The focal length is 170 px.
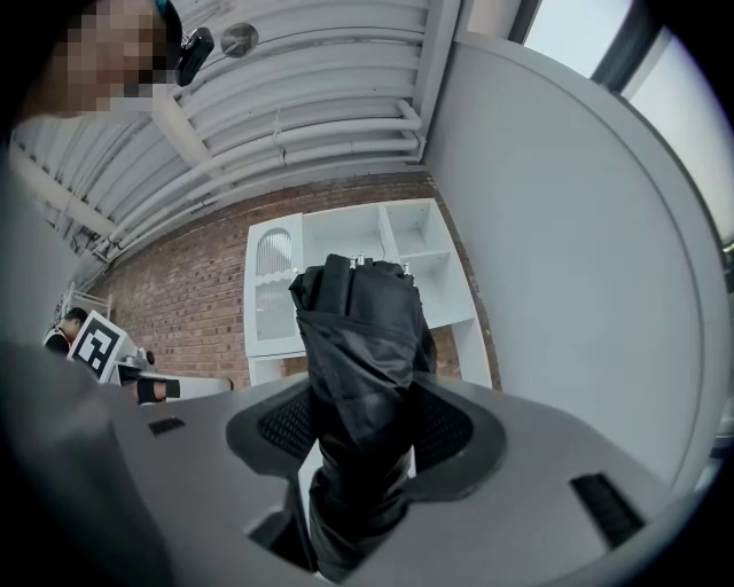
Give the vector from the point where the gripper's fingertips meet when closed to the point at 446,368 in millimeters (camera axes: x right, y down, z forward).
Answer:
(454, 397, 770)

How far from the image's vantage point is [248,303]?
0.650m

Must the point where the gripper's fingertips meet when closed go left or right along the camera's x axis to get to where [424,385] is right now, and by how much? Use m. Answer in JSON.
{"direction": "right", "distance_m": 0.038}

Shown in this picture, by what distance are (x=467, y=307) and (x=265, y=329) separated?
0.849 metres

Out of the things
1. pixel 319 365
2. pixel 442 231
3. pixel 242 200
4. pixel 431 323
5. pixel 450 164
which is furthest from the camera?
pixel 242 200

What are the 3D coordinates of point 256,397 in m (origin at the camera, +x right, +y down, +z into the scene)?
(-0.053, 0.052, 0.066)

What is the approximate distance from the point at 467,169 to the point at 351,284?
122.1cm

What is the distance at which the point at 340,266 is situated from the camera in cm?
9.8

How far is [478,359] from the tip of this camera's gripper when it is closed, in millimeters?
775

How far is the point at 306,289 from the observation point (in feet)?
0.323

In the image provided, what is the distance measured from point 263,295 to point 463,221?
1249mm

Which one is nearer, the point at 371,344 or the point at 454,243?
the point at 371,344

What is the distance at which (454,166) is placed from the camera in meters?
0.953

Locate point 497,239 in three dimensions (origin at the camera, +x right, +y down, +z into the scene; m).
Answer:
(0.698, -0.269, 0.786)

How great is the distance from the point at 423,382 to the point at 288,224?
869 mm

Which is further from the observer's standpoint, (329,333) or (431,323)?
(431,323)

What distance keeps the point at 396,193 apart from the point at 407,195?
8.9cm

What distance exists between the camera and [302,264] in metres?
0.699

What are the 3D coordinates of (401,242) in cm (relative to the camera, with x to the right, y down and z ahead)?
(20.7, -28.0, 100.9)

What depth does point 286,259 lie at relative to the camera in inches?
28.01

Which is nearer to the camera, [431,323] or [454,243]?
[431,323]

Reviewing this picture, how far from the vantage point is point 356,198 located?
3.917 feet

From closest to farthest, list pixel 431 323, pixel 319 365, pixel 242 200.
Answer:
1. pixel 319 365
2. pixel 431 323
3. pixel 242 200

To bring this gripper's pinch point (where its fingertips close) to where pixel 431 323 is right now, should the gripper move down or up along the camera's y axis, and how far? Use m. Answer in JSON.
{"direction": "down", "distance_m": 0.084}

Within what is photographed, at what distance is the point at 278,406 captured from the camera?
0.062 metres

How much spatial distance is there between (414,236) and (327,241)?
0.531 m

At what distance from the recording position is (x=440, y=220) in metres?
0.790
